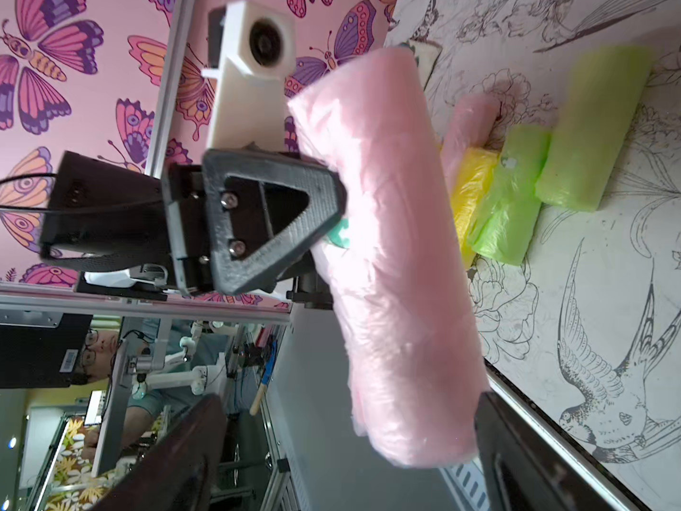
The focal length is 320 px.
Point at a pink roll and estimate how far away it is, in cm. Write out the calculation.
Pixel: (395, 279)
Edge pixels: (344, 65), (434, 466)
Span in the image = √((434 - 344)² + (466 - 65)²) = 411 px
True span ≈ 13.3 cm
Depth = focal length · true span / span in the image = 320 · 13.3 / 411 = 10.4 cm
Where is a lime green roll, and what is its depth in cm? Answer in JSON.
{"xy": [611, 71], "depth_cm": 27.3}
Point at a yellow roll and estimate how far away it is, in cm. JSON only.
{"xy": [478, 164], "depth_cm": 37.1}
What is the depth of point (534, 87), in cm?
37.6
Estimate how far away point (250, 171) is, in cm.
13.8
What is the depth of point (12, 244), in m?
0.62
